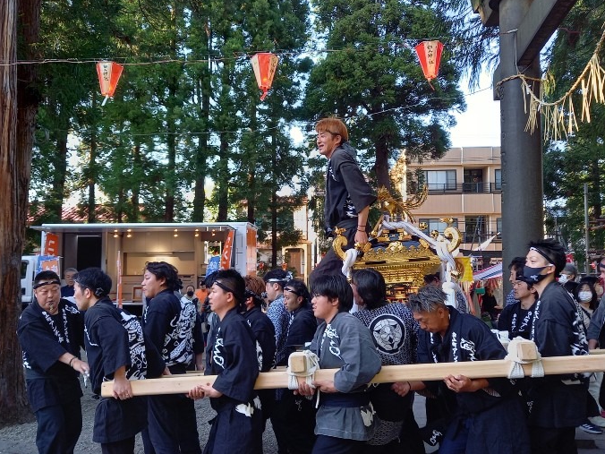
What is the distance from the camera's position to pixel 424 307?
12.0ft

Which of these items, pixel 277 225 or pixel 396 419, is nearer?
pixel 396 419

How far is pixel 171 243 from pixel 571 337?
16.1 m

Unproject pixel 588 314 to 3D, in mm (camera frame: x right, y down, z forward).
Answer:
(3627, 1116, 7801)

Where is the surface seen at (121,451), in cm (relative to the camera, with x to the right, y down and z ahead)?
(-120, 149, 392)

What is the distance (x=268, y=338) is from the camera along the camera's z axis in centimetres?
480

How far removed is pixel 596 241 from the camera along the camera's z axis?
23.6 meters

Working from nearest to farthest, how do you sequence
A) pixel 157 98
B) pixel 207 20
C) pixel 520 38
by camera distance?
pixel 520 38, pixel 207 20, pixel 157 98

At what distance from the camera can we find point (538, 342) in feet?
12.9

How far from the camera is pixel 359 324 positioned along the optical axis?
3605 mm

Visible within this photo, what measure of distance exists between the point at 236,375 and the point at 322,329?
68 cm

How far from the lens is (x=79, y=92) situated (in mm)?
8671

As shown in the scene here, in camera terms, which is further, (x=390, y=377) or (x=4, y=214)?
(x=4, y=214)

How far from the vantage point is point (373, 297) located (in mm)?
4146

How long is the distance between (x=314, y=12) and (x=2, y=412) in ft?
58.6

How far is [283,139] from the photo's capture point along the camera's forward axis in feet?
73.1

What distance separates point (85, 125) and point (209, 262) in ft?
23.9

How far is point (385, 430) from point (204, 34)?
771 inches

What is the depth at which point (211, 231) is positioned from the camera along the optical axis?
18.1 m

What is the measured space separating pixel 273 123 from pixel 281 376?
1888 cm

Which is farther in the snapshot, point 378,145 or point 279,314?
point 378,145

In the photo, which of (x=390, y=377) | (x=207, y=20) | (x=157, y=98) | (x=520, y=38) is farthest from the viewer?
(x=157, y=98)

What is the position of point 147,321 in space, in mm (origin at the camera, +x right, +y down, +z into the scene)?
(-1391, 849, 5313)
